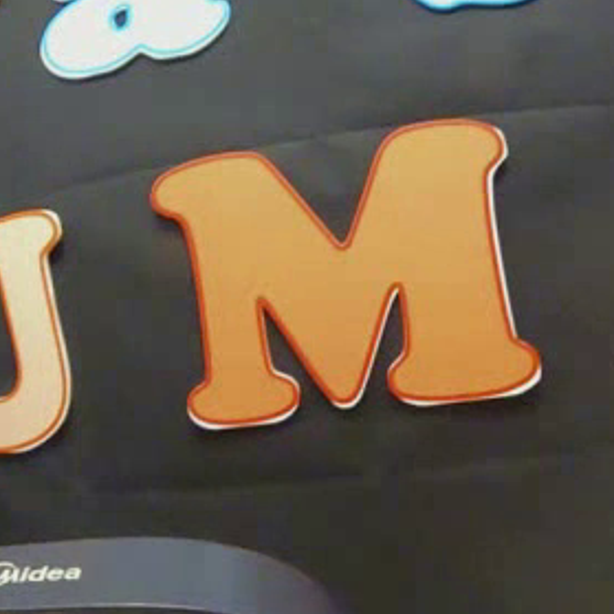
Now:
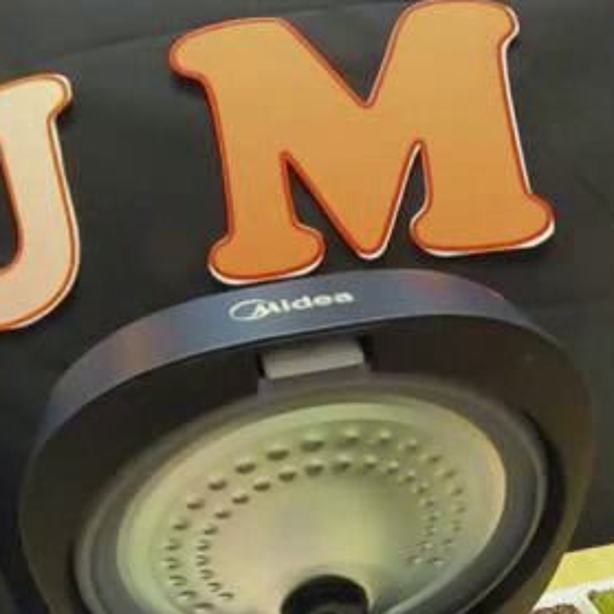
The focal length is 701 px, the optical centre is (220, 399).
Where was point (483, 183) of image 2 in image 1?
[465, 328]
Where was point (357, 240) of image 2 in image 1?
[332, 390]
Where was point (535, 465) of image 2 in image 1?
out of view
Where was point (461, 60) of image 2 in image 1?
[443, 193]
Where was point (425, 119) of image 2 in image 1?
[404, 261]
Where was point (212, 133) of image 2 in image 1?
[191, 276]
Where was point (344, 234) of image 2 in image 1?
[319, 382]
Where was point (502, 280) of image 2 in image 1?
[486, 428]
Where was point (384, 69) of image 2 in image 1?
[362, 205]
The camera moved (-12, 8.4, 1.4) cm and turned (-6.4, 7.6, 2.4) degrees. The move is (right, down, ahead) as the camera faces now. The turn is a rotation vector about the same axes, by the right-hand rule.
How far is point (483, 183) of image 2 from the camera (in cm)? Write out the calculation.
Match in image 1: (465, 328)
Lens distortion: too large to triangulate
Estimated depth: about 63.6 cm
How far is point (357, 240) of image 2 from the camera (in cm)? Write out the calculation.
Match in image 1: (332, 390)
Lens distortion: too large to triangulate
Estimated depth: about 67.5 cm
